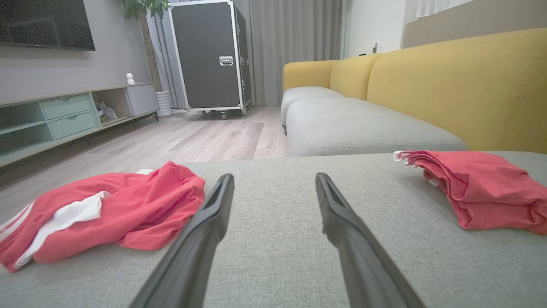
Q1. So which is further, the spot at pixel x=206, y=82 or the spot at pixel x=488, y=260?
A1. The spot at pixel x=206, y=82

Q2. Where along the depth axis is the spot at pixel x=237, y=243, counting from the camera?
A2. 24.4 cm

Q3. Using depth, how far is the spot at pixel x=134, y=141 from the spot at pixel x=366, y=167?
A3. 221.7 cm

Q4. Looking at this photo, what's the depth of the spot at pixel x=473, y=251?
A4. 21.4 cm

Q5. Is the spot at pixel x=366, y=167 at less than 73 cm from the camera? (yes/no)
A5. Yes

